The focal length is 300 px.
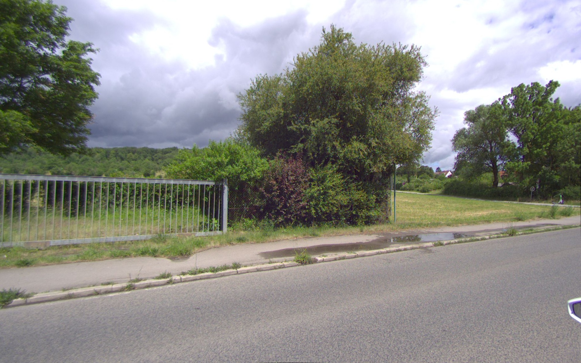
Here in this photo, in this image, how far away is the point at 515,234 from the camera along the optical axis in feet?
34.3

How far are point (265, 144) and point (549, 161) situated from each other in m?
50.0

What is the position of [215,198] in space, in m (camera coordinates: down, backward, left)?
(0.49, -10.17, 2.63)

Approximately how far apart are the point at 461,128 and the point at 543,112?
11599 mm

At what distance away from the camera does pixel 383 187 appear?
13081 mm

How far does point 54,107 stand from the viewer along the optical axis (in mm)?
14246

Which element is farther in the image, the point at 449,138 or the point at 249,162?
the point at 449,138

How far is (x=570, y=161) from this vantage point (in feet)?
116

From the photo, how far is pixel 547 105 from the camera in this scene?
131 ft

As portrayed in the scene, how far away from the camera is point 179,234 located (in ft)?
29.1

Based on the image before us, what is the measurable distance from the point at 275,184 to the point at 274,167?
56 cm

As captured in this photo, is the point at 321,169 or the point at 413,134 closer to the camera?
the point at 321,169

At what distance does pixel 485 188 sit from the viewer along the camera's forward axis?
4647 centimetres

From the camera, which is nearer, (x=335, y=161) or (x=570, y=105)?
(x=335, y=161)

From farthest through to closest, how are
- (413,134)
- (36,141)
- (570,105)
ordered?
(570,105), (36,141), (413,134)

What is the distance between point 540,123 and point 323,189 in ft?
153

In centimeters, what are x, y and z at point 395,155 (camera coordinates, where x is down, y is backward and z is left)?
(-119, -1282, -440)

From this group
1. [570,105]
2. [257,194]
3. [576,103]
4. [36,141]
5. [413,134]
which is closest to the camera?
[257,194]

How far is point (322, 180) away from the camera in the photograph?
10.8 meters

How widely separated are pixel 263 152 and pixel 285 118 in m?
1.80

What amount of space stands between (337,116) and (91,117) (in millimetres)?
13661

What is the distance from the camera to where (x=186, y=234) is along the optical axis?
9.00 meters

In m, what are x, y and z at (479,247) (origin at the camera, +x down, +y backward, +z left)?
(1.65, -8.04, -5.05)
